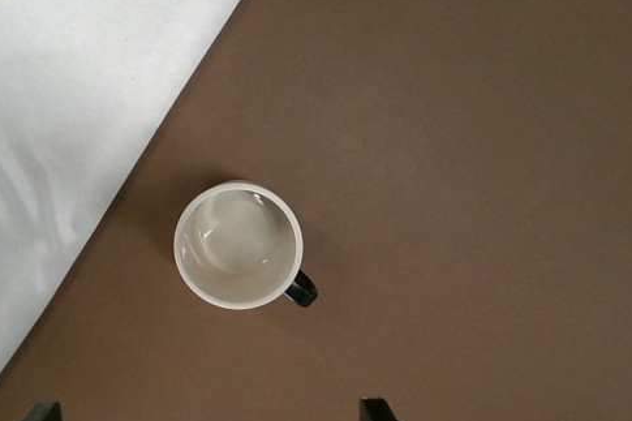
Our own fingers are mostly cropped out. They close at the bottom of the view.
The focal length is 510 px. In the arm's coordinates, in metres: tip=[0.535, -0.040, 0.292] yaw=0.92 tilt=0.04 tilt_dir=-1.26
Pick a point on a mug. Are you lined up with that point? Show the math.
Mug: at (237, 241)
Where the gripper would land: (238, 241)
Error right in the image ≈ 0.000 m
Error up in the image ≈ 0.000 m
Image right, in the arm's axes = (cos(yaw), sin(yaw)) = (cos(0.92), sin(0.92)) = (0.606, 0.796)
Image up, in the arm's axes = (-sin(yaw), cos(yaw)) = (-0.796, 0.606)
Move = error right × image right + error up × image up = 0.000 × (0.606, 0.796) + 0.000 × (-0.796, 0.606) = (0.000, 0.000) m
Target = tip + move = (0.535, -0.040) + (0.000, 0.000) = (0.535, -0.040) m
Length of the move = √(0.000² + 0.000²) = 0.000 m
Lined up (within 0.02 m)? 0.000 < 0.02, so yes
